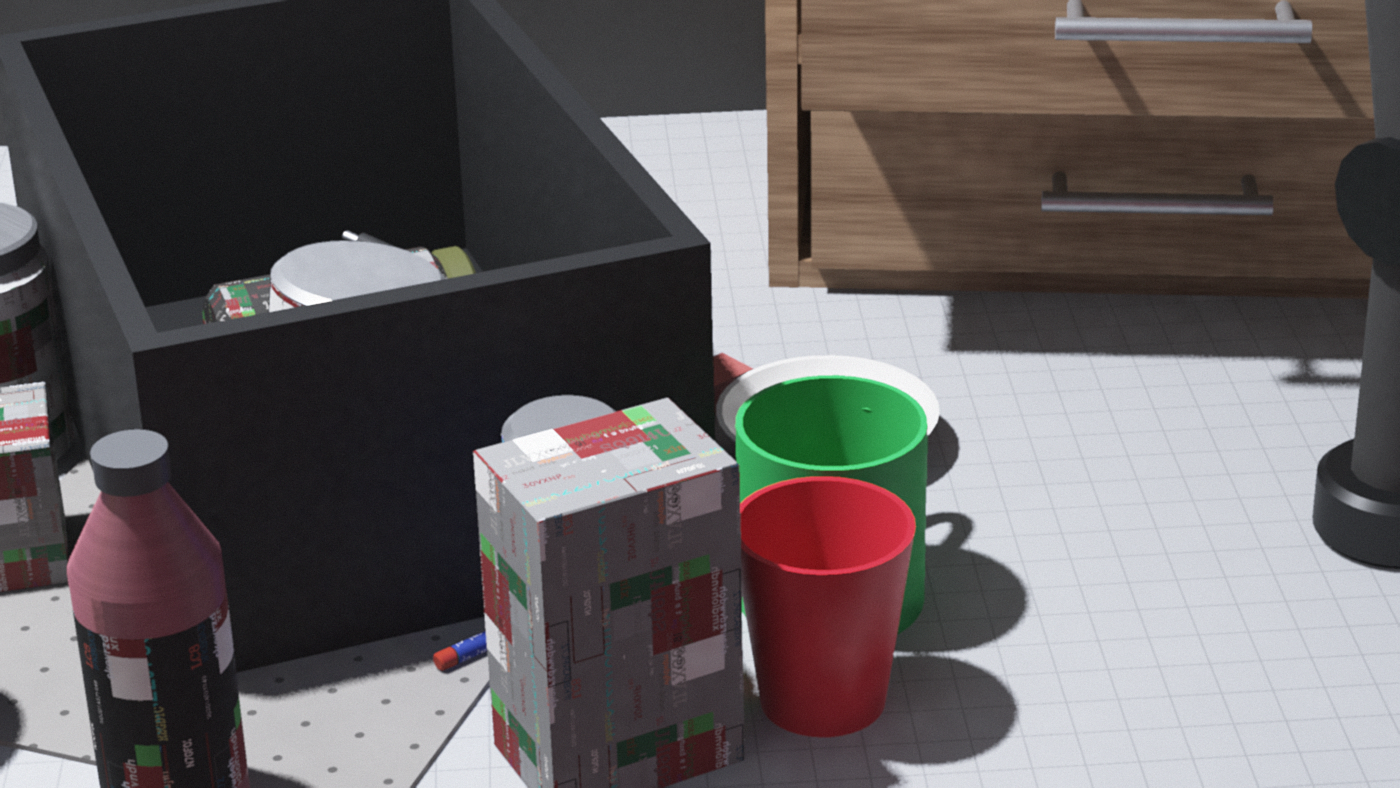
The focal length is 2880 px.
* **depth at the bottle at pixel (154, 629):** 1.14m
* **depth of pixel (467, 577):** 1.32m
* **distance camera to pixel (1006, 252):** 1.59m
* **pixel (11, 334) z distance from camera:** 1.41m
